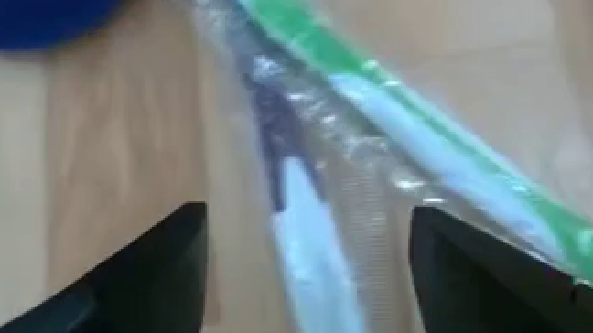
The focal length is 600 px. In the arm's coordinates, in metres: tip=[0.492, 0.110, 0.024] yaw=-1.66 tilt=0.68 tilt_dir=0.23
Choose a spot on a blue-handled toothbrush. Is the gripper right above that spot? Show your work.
Blue-handled toothbrush: at (299, 225)
Spot straight below the gripper: (333, 241)
Offset right in the image ≈ -0.007 m
Offset up in the image ≈ 0.003 m
Image right, in the arm's axes = (cos(yaw), sin(yaw)) = (cos(-1.66), sin(-1.66)) = (-0.089, -0.996)
Image up, in the arm's axes = (-sin(yaw), cos(yaw)) = (0.996, -0.089)
Move = offset right * image right + offset up * image up = -0.007 * (-0.089, -0.996) + 0.003 * (0.996, -0.089) = (0.004, 0.007) m
Target = tip + move = (0.492, 0.110) + (0.004, 0.007) = (0.496, 0.117) m
Distance to move = sqrt(0.004^2 + 0.007^2) = 0.008 m
Lined up (within 0.02 m)? 0.008 < 0.02, so yes
